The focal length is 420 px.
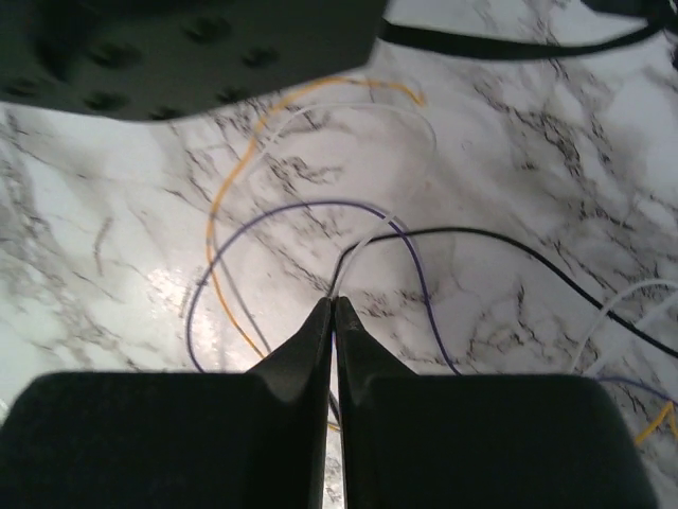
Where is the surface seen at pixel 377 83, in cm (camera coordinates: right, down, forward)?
(1.8, -8.6, 20.7)

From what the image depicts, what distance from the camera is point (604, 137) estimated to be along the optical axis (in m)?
0.200

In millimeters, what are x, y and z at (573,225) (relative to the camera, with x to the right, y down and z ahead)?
(114, -15, 202)

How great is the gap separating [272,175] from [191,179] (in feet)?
0.141

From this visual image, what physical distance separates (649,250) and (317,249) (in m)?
0.163

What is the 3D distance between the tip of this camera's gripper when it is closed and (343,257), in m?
0.064

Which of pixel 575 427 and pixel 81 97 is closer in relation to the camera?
pixel 575 427

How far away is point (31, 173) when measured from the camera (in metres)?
0.221

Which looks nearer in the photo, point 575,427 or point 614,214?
point 575,427

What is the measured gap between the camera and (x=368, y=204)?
8.21 inches

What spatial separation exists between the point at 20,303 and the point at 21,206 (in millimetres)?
53

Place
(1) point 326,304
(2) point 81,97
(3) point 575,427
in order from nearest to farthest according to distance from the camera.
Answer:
(3) point 575,427
(2) point 81,97
(1) point 326,304

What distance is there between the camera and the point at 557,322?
0.204 metres

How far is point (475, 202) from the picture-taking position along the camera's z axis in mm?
205

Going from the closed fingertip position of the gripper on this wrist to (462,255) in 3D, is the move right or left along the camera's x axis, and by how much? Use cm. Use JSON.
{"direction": "right", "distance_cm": 6.6}

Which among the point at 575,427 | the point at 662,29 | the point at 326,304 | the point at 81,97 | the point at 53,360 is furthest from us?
the point at 53,360

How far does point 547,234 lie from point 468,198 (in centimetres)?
4.2

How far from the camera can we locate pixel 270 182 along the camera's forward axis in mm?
212

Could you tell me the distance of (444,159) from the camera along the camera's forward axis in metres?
0.206

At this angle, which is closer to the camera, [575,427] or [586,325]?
[575,427]

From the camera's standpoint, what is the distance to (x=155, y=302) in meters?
0.217

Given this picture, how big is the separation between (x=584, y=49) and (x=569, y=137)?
0.043 metres

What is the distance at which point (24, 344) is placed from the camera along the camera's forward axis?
22.3cm

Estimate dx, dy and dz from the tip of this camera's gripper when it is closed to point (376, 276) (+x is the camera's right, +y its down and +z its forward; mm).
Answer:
(23, -8, 60)

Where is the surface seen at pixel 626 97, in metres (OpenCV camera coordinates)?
(0.138, -0.077, 0.199)

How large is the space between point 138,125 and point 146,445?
223mm

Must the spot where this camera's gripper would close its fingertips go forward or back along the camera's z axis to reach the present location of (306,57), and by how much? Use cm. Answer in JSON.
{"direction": "back", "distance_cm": 7.3}
